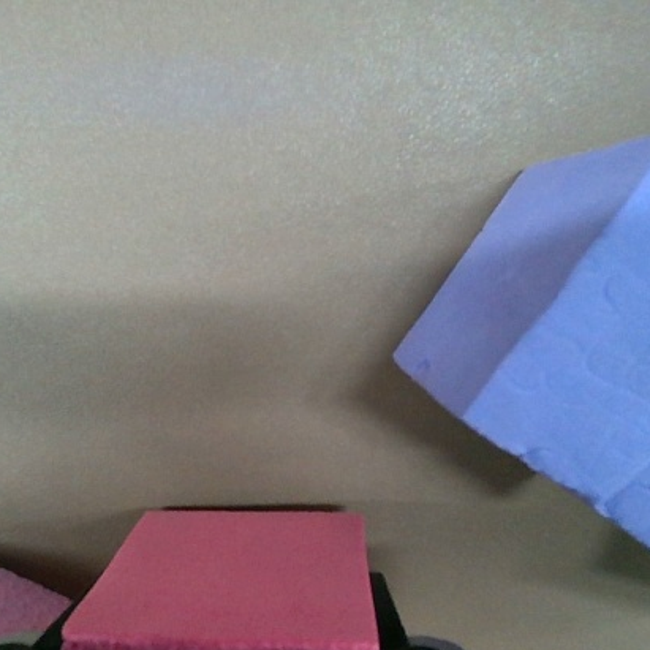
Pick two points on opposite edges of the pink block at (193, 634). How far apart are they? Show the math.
Real size ≈ 5.9 cm
Edges: (64, 634), (377, 634)
Apparent size = 377 - 64 = 313 px
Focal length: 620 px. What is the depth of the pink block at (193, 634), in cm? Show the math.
Distance = focal length * real size / apparent size = 620 * 5.9 / 313 = 11.7 cm
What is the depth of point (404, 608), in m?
0.19
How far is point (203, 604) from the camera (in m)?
0.12
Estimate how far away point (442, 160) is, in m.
0.15
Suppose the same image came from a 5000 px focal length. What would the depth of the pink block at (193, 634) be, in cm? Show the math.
Distance = focal length * real size / apparent size = 5000 * 5.9 / 313 = 94.2 cm
